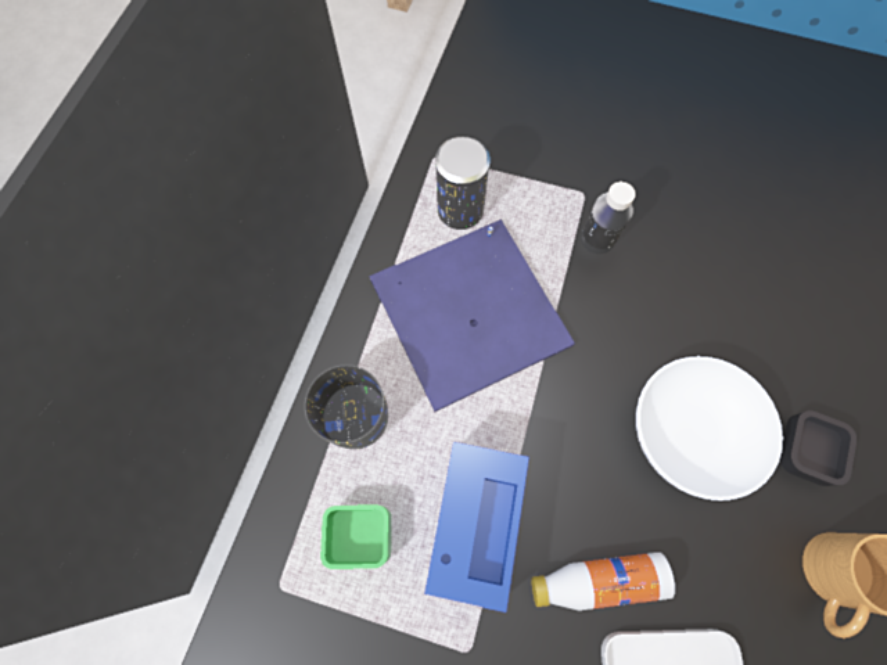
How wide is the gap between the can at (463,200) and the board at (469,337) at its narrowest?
approx. 0.9 centimetres

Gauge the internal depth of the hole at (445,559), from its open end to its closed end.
approx. 1.6 centimetres

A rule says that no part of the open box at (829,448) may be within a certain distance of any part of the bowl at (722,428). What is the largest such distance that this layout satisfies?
approx. 3.2 centimetres

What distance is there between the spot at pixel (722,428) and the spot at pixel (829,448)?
approx. 12.6 centimetres

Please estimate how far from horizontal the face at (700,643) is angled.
approx. 0°

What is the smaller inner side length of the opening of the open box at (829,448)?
approx. 5.5 centimetres

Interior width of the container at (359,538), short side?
approx. 5.6 centimetres

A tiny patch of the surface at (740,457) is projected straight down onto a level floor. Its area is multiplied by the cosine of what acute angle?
approx. 40°

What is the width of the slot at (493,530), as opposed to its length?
approx. 3.6 centimetres

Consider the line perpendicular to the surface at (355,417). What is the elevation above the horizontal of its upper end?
approx. 90°

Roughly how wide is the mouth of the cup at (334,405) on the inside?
approx. 8.5 centimetres

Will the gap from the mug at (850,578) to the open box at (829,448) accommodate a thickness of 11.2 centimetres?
no

